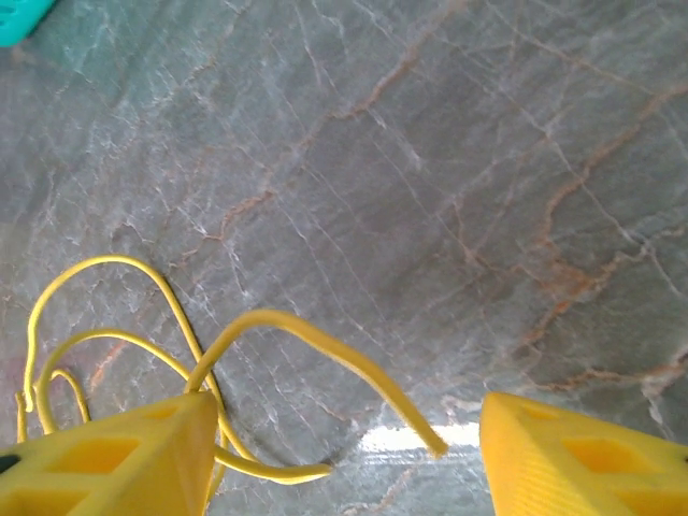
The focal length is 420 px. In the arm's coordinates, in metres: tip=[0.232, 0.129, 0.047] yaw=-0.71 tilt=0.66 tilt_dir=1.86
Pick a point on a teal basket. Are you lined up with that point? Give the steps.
Teal basket: at (19, 20)
Where the gripper would land, going straight down: (413, 365)
Error right in the picture ~ -0.193 m
Error up in the picture ~ 0.132 m
Picture right, in the arm's axes = (cos(yaw), sin(yaw)) = (cos(-0.71), sin(-0.71)) = (0.758, -0.652)
Picture up, in the arm's axes = (-sin(yaw), cos(yaw)) = (0.652, 0.758)
Move = error right * picture right + error up * picture up = -0.193 * (0.758, -0.652) + 0.132 * (0.652, 0.758) = (-0.060, 0.226) m
New position = tip + move = (0.232, 0.129) + (-0.060, 0.226) = (0.172, 0.355) m
Length of the move = sqrt((-0.060)**2 + 0.226**2) = 0.234 m
Lined up (within 0.02 m)? 0.234 >= 0.02, so no
